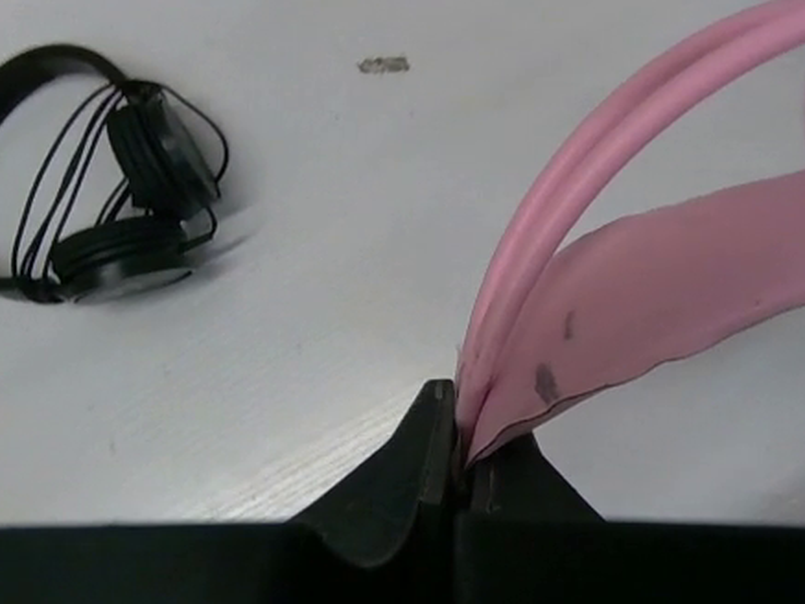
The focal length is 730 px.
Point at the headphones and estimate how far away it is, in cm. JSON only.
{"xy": [133, 253], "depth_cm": 37.0}
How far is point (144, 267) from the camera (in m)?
0.372
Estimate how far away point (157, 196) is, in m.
0.378
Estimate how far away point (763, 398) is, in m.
0.429
